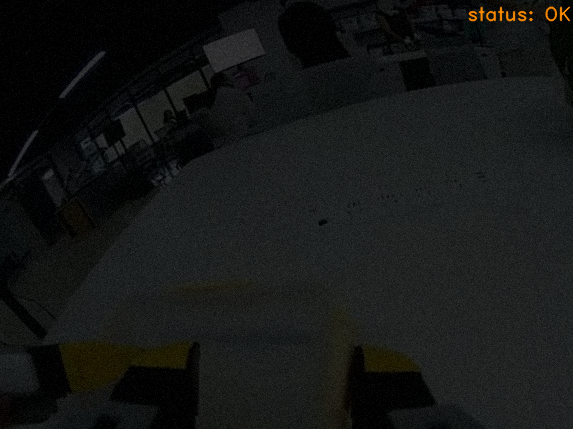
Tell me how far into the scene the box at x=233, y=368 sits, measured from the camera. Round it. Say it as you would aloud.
sixteen centimetres
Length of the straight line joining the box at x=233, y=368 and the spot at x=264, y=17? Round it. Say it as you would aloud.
four hundred seventy-five centimetres
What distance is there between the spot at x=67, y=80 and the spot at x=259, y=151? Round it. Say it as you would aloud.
four hundred seventy-six centimetres
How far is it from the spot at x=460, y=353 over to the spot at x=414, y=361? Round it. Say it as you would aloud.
three centimetres
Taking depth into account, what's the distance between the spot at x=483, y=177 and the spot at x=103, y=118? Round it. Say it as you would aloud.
six hundred six centimetres
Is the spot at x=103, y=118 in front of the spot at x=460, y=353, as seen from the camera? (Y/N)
N
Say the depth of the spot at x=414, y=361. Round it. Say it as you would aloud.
fourteen centimetres
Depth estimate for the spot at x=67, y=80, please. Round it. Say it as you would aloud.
two hundred ninety-six centimetres
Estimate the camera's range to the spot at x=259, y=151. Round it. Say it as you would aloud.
sixty-eight centimetres
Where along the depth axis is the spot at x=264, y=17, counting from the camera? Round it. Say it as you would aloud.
three hundred fifty-one centimetres
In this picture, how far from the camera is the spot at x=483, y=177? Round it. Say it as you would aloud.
twenty-six centimetres
